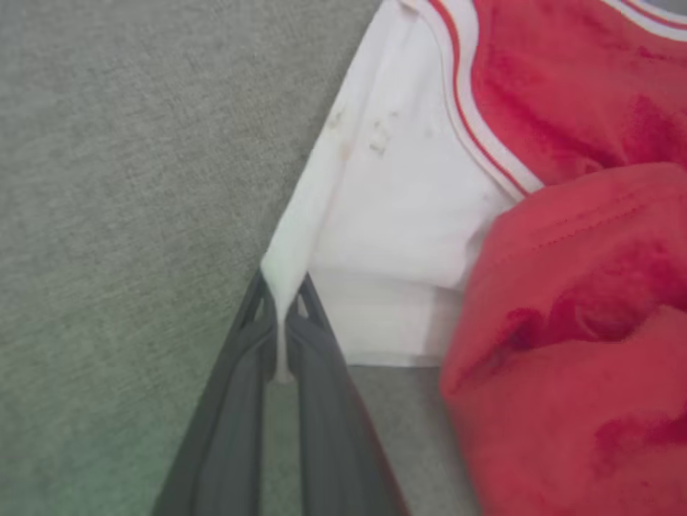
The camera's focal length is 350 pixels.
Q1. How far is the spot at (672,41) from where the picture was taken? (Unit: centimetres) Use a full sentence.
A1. The spot at (672,41) appears at a camera distance of 18cm.

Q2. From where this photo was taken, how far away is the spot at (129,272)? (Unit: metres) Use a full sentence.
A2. From where the picture was taken, the spot at (129,272) is about 0.10m away.

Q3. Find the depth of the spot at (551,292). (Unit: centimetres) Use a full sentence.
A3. Along the camera's viewing axis, the spot at (551,292) is 10cm out.

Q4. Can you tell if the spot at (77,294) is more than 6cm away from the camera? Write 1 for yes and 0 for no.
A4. 1

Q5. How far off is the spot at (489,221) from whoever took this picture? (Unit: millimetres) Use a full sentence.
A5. The range from the camera to the spot at (489,221) is 127mm.

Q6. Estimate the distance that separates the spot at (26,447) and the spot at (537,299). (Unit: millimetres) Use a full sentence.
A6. From the spot at (26,447) to the spot at (537,299) it is 142mm.

